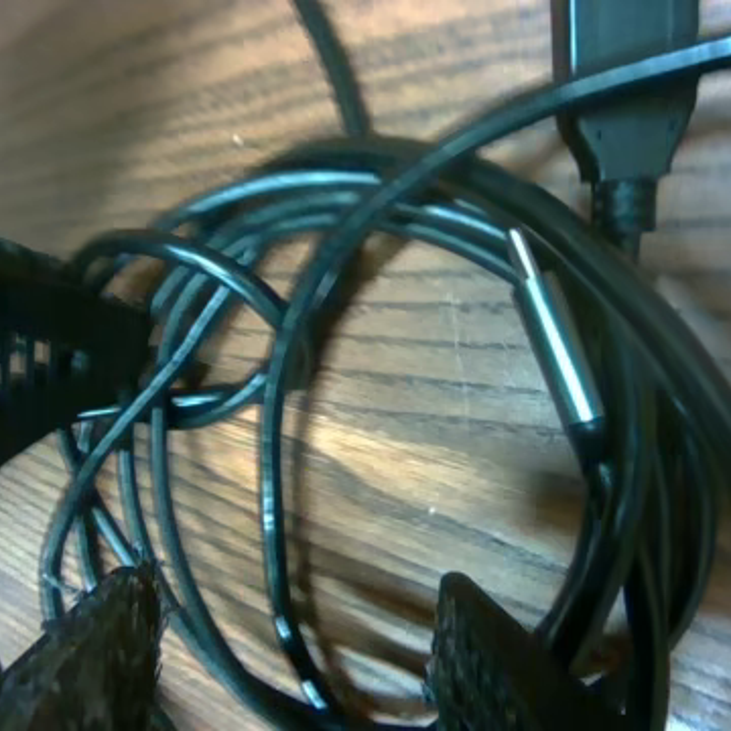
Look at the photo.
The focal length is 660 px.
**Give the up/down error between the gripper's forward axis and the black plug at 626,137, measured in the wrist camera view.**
2.4 inches up

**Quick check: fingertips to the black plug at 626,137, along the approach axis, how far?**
0.9 inches

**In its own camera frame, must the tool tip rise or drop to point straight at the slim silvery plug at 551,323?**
Up

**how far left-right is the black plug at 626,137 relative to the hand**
1.7 inches right

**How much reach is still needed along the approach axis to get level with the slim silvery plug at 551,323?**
0.8 inches

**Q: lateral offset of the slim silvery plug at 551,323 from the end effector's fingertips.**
1.5 inches right

